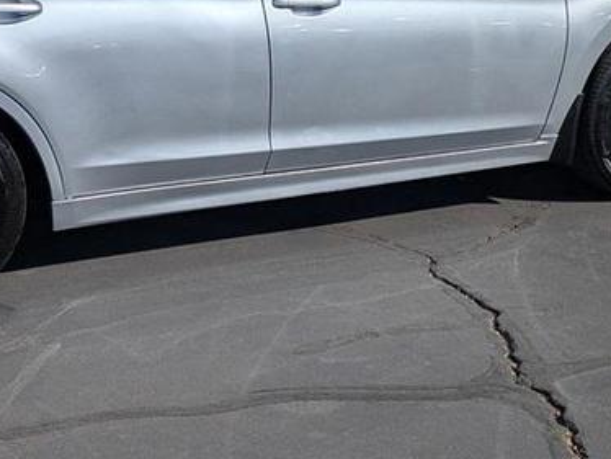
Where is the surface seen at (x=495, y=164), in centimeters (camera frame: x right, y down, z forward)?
(79, -28, 503)

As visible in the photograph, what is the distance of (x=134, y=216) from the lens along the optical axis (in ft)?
14.4

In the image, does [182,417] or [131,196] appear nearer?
[182,417]

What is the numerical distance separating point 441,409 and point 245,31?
163cm

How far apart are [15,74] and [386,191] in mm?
2145

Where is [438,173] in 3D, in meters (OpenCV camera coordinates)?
(0.54, -0.23, 4.90)

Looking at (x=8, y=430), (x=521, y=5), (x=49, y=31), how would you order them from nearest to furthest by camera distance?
1. (x=8, y=430)
2. (x=49, y=31)
3. (x=521, y=5)

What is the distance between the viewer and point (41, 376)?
11.9 ft

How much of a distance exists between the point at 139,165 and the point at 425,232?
1.34 meters

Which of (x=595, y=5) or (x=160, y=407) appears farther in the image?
(x=595, y=5)

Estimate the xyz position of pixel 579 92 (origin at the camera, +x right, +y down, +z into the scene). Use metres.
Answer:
(1.14, -0.58, 5.08)

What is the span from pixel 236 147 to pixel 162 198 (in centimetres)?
34

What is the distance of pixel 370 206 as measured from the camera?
5.33 metres

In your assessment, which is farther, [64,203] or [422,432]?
[64,203]

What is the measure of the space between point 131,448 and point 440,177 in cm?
264

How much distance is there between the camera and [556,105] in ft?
16.6

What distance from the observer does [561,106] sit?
506 cm

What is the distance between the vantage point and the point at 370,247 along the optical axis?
480cm

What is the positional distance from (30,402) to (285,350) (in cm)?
85

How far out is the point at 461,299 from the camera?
428 cm

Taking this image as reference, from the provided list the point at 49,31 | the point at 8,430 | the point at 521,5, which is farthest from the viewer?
the point at 521,5

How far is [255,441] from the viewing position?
3.24 meters

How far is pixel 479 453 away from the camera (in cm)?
323
